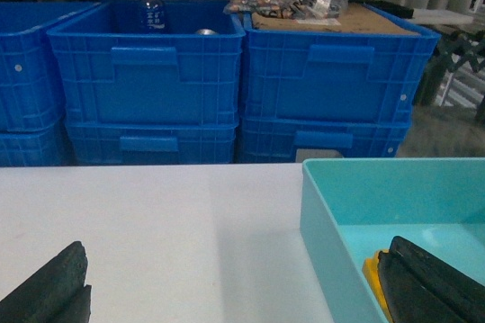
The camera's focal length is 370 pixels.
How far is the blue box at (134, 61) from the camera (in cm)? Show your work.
Physical size ≈ 29.2 cm
Edge pixels: (58, 61), (239, 63)
Size in pixels = √((239 - 58)² + (63 - 61)²) = 181 px
Depth = focal length · physical size / size in pixels = 370 · 29.2 / 181 = 59.7 cm
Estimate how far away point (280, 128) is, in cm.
68.2
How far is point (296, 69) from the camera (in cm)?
62.9
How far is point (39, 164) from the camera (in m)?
0.628
